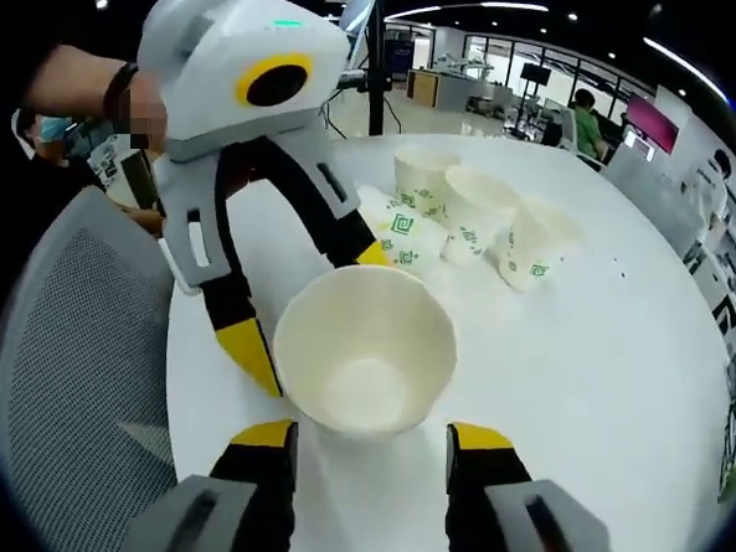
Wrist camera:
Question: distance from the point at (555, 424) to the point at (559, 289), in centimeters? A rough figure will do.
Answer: 16 cm

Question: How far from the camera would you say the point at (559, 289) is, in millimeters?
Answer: 248 mm

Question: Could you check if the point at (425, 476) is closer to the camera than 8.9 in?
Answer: yes

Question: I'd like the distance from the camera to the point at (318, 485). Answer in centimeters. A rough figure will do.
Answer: 13 cm

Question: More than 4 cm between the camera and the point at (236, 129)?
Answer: yes

